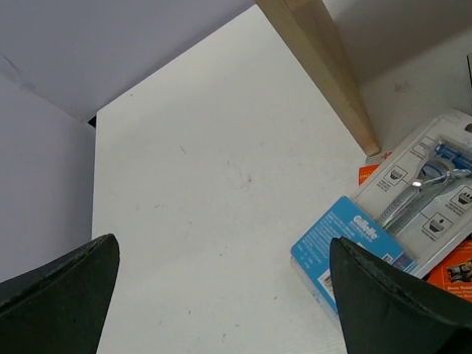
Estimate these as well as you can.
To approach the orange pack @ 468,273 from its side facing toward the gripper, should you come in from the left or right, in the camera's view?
left
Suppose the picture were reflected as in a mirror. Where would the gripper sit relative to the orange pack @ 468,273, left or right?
right
